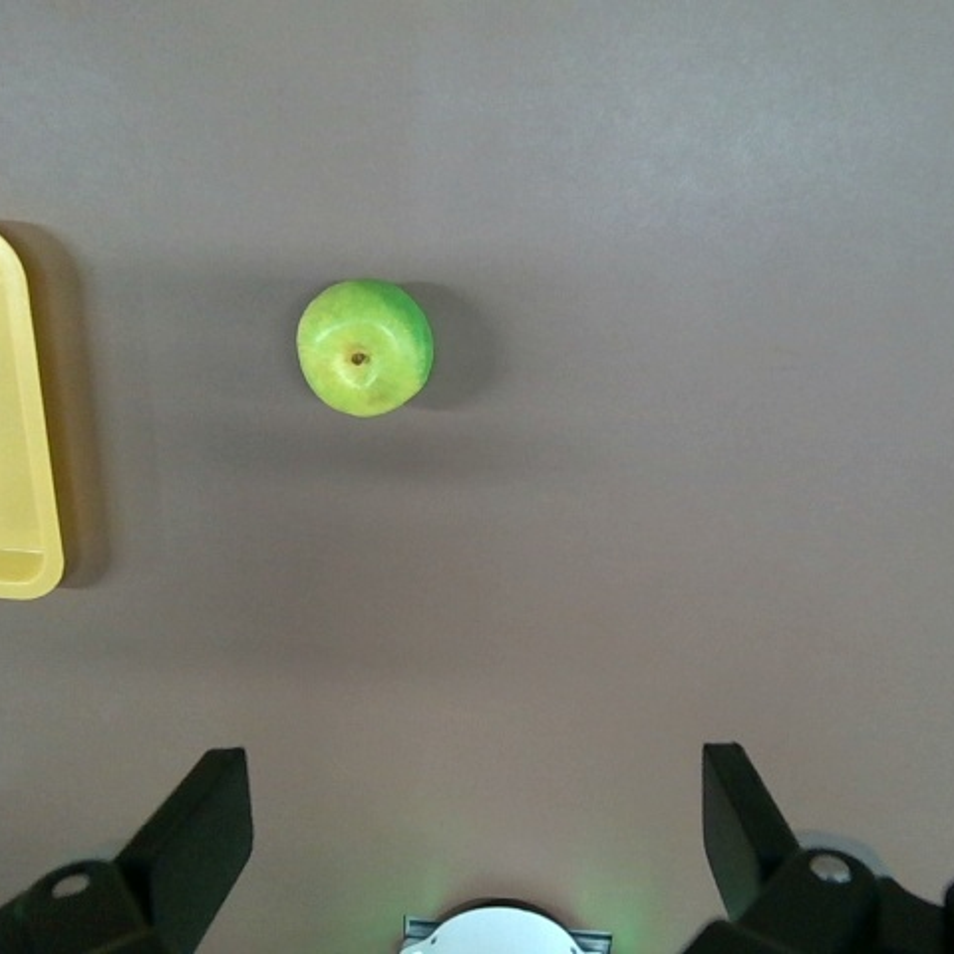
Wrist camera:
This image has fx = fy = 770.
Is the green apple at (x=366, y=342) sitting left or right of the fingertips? left
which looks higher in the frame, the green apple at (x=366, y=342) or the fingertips the green apple at (x=366, y=342)
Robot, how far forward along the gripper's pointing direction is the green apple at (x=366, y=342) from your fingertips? 293 mm
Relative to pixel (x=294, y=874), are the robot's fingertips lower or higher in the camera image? higher
